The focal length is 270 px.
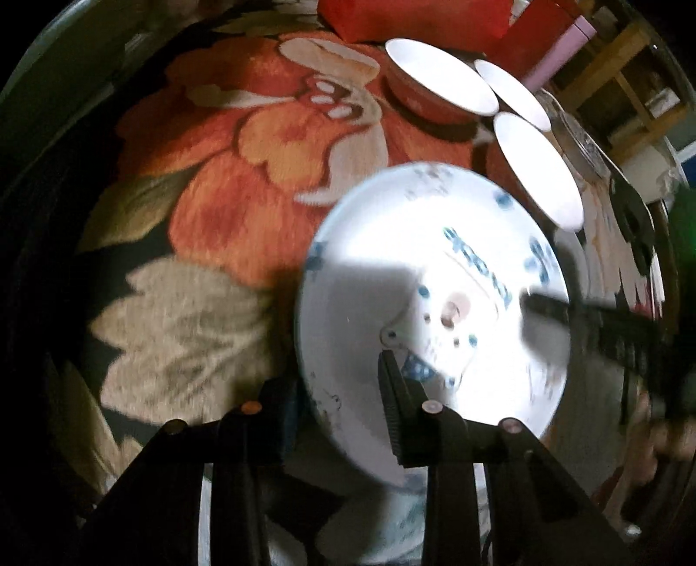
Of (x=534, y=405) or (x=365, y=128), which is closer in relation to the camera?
(x=534, y=405)

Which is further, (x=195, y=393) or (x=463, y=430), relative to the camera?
(x=195, y=393)

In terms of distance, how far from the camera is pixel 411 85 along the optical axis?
0.492 ft

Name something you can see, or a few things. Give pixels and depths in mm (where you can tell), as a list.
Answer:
- lilac-topped red container [553, 56]
- red bag [413, 18]
- white plate [435, 261]: 155 mm

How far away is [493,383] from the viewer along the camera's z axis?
0.152m

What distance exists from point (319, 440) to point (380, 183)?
0.466ft

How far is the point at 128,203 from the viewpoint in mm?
127

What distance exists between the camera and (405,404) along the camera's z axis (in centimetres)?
8.0

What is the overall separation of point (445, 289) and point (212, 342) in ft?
0.450

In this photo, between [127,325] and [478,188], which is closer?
[127,325]

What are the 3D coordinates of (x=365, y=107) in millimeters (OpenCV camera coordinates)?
(15, -153, 187)

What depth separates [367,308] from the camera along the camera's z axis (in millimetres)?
140

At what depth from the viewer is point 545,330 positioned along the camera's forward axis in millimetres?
156

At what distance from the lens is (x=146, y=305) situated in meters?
0.121

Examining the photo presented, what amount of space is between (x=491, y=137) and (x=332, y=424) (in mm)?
295

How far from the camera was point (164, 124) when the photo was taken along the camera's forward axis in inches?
5.60

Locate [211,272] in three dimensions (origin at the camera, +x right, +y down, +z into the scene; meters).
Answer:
(-0.075, -0.010, 0.135)

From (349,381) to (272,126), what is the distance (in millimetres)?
177
